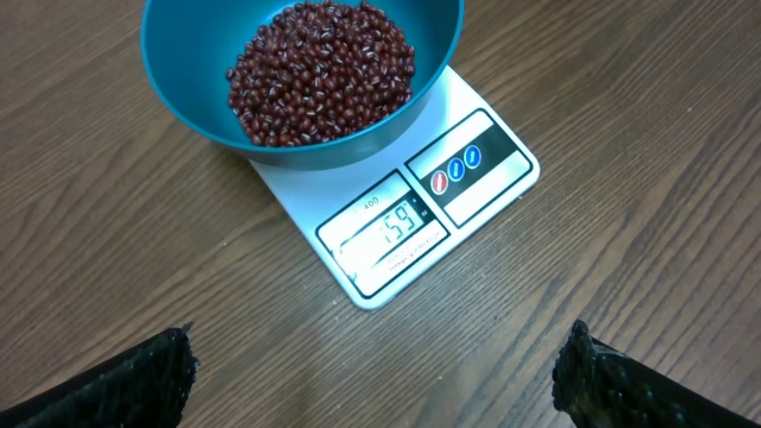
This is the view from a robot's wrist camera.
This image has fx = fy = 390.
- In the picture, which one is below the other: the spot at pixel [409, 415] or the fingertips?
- The spot at pixel [409, 415].
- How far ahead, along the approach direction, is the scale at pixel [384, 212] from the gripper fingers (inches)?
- 6.0in.
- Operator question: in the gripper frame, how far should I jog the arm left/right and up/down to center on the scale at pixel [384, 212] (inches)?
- Right by 0.1in, down by 1.4in.
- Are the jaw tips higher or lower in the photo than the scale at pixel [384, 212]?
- Lower.
